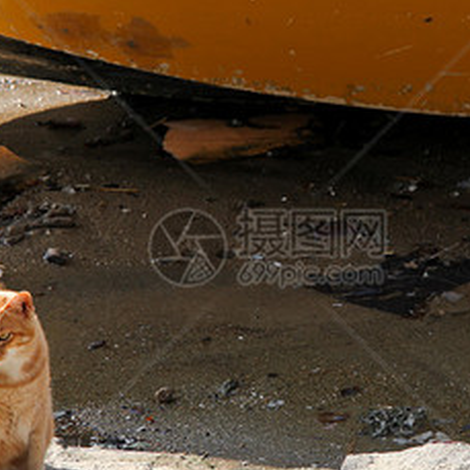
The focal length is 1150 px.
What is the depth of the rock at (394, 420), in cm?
389.8
